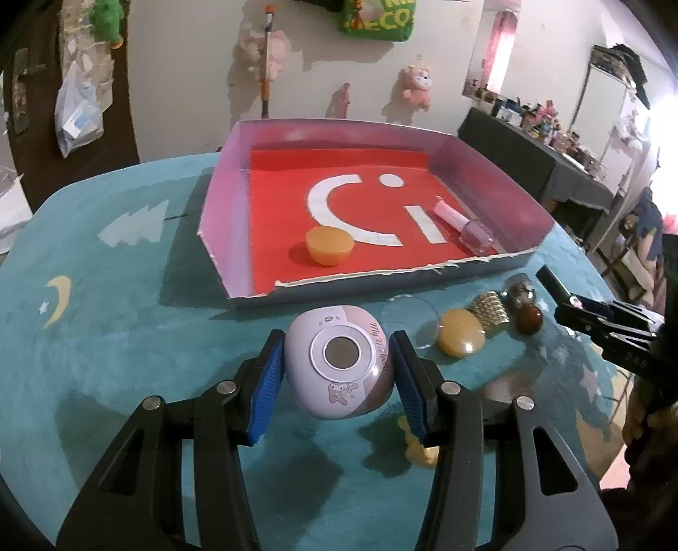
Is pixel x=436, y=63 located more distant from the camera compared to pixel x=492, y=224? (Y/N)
Y

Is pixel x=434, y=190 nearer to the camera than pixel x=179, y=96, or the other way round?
Pixel x=434, y=190

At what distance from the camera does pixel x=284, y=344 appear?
Roughly 10.8 centimetres

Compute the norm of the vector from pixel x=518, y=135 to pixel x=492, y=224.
Roughly 109.1 centimetres

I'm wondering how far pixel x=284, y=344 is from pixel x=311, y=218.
Roughly 16.4 centimetres

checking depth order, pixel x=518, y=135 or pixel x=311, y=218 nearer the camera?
Pixel x=311, y=218

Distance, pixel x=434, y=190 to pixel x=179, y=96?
Roughly 121.9 centimetres

